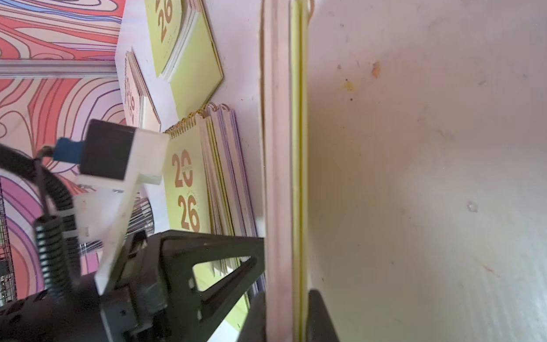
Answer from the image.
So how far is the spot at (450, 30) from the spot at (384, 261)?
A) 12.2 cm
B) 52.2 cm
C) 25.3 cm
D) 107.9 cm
A
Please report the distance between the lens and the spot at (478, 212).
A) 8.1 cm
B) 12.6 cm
B
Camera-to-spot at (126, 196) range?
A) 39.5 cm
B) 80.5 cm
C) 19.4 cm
C
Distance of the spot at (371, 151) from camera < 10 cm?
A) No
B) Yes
A
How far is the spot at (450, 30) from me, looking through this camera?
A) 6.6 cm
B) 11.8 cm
B
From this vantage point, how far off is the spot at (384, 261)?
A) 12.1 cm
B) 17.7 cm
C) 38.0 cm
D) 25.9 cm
B
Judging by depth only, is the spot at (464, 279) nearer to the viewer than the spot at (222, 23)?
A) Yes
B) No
A
